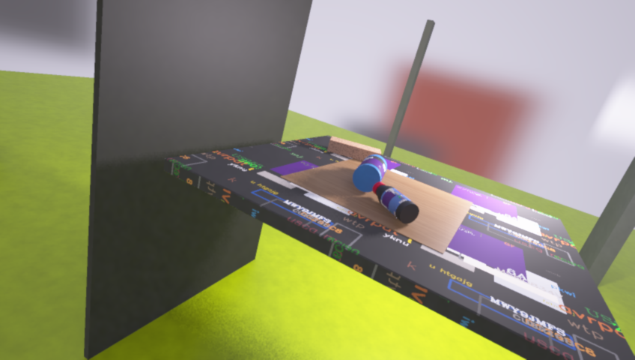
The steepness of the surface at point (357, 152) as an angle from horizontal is 89 deg.
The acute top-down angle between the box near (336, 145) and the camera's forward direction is 87 deg.
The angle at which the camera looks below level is 19 deg.
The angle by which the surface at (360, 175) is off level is 90 deg.
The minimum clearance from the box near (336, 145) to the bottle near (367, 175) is 93 millimeters.
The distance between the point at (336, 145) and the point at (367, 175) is 298 millimeters.
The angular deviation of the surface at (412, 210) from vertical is 0 deg.
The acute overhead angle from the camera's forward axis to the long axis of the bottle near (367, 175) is 13 deg.
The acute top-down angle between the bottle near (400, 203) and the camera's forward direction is 25 deg.
